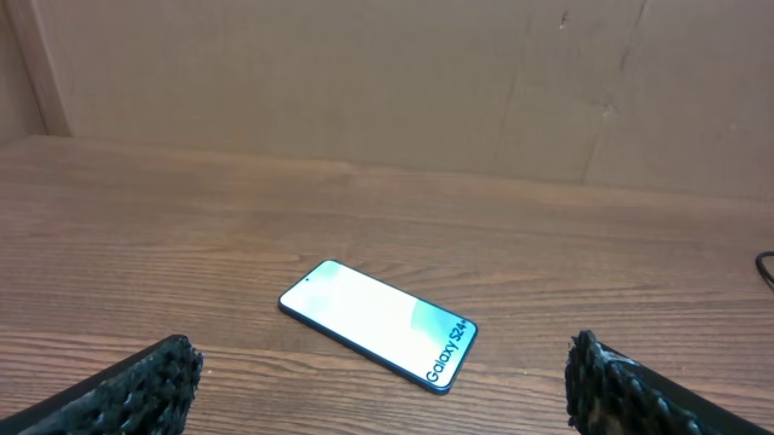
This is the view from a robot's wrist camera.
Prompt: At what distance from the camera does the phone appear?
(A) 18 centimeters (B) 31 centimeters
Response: (B)

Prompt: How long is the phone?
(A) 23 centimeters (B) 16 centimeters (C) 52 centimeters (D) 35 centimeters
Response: (B)

